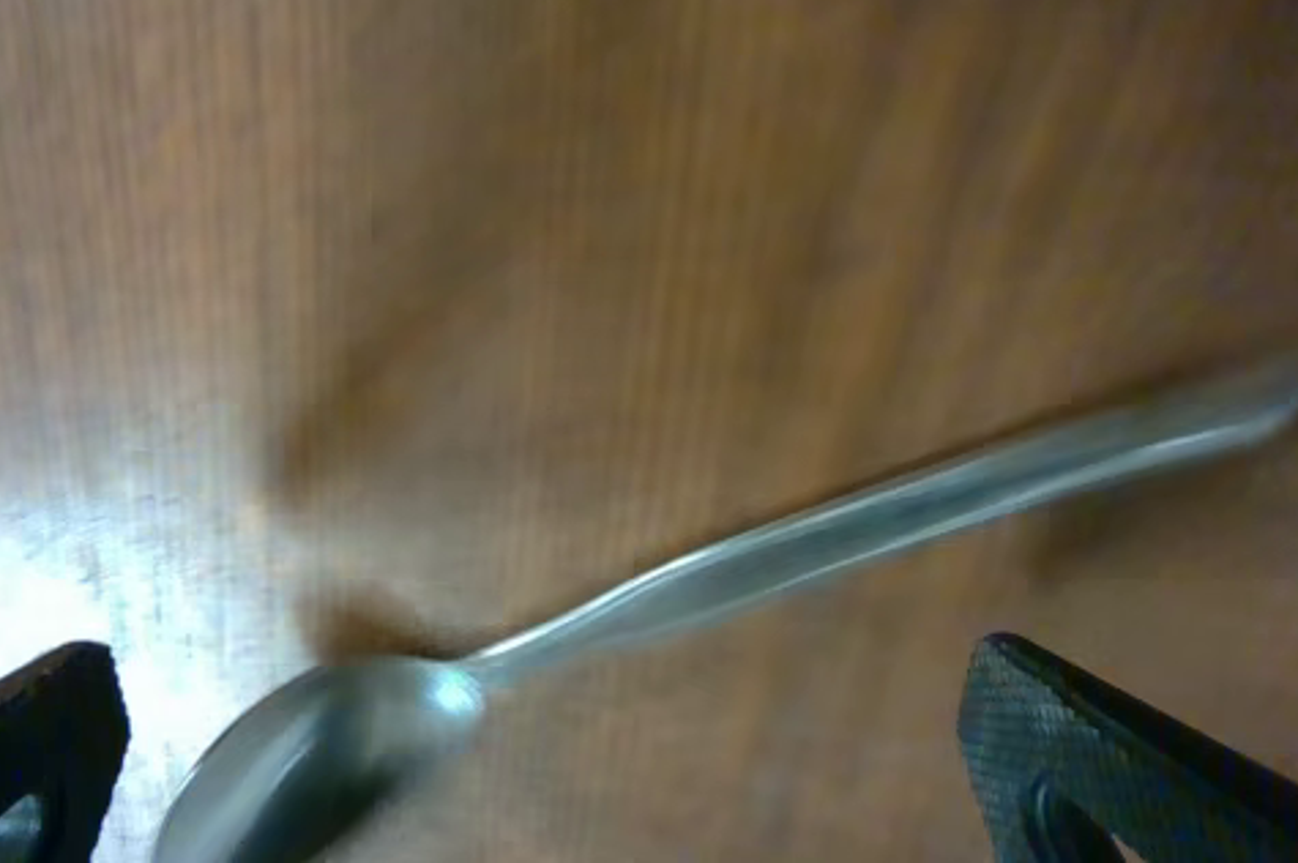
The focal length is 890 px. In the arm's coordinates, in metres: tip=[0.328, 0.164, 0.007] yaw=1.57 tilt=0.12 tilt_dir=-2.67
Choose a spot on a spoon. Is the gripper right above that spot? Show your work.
Spoon: at (342, 738)
Going straight down, the gripper lands at: (549, 595)
Error right in the picture ≈ -0.028 m
Error up in the picture ≈ -0.025 m
Picture right, in the arm's axes = (cos(yaw), sin(yaw)) = (cos(1.57), sin(1.57)) = (0.001, 1.000)
Picture up, in the arm's axes = (-sin(yaw), cos(yaw)) = (-1.000, 0.001)
Move = error right * picture right + error up * picture up = -0.028 * (0.001, 1.000) + (-0.025) * (-1.000, 0.001) = (0.025, -0.028) m
Target = tip + move = (0.328, 0.164) + (0.025, -0.028) = (0.353, 0.136) m
Distance to move = sqrt(0.025^2 + (-0.028)^2) = 0.038 m
Lined up (within 0.02 m)? 0.038 >= 0.02, so no
